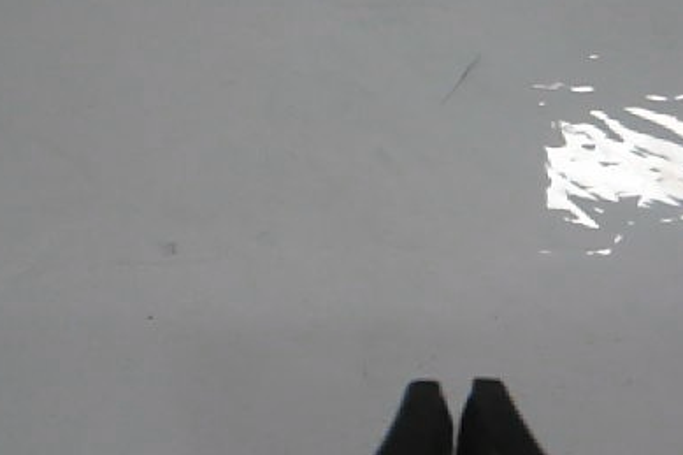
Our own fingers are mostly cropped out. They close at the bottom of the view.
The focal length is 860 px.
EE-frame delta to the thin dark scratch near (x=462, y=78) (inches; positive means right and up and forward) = [0.2, 0.8, 5.3]
